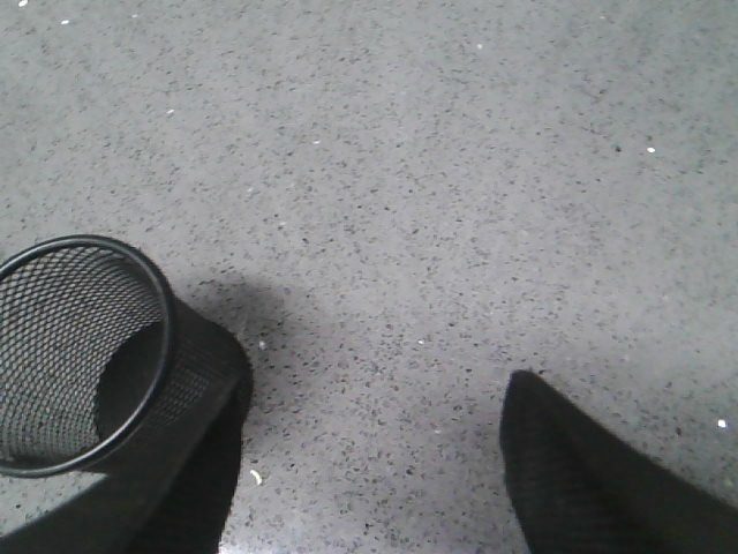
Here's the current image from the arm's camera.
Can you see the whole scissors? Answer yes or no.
no
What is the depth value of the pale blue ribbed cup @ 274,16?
I don't see any pale blue ribbed cup in this image.
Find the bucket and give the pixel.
68,313
